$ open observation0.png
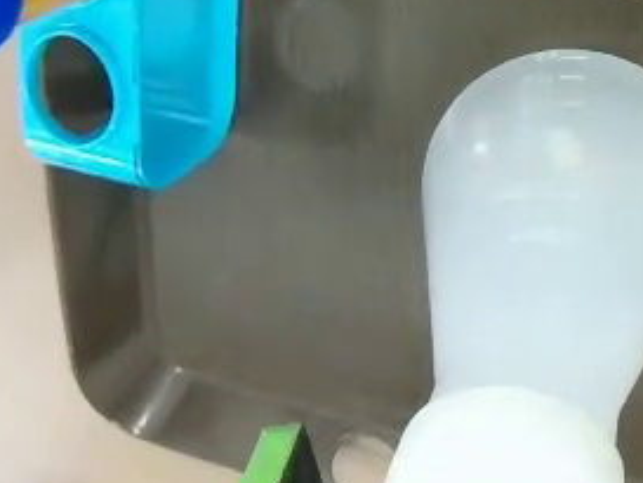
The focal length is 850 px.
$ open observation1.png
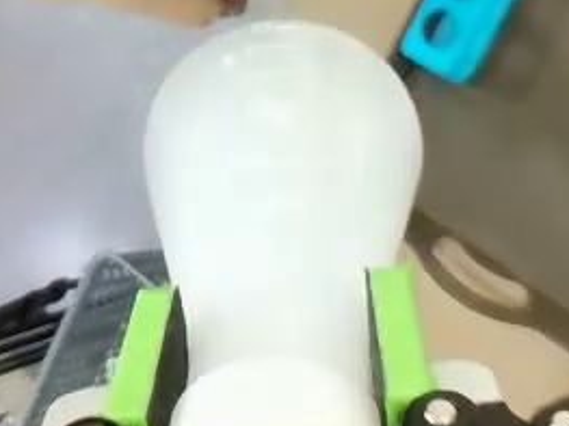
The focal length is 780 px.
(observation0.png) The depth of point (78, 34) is 8.2 inches.
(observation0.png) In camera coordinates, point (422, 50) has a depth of 9.5 inches.
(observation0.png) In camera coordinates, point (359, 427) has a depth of 12.4 inches.
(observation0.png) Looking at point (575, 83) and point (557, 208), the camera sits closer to point (557, 208).
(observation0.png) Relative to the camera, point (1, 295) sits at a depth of 14.3 inches.
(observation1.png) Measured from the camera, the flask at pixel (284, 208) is 6.5 inches away.
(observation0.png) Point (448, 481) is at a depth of 5.0 inches.
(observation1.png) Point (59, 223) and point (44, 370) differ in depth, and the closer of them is point (44, 370).
